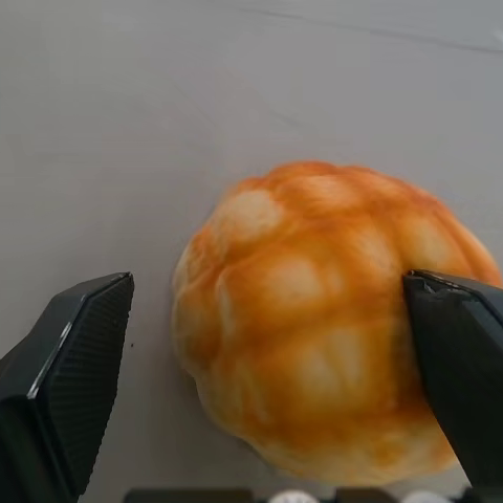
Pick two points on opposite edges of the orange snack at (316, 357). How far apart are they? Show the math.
Real size: about 7.5 cm
Endpoints: (287, 471), (367, 168)
Size in the image = sqrt((367 - 287)^2 + (471 - 168)^2) = 313 px
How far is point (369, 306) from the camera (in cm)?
8.3
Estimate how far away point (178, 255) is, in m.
0.132
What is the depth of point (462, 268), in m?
0.093
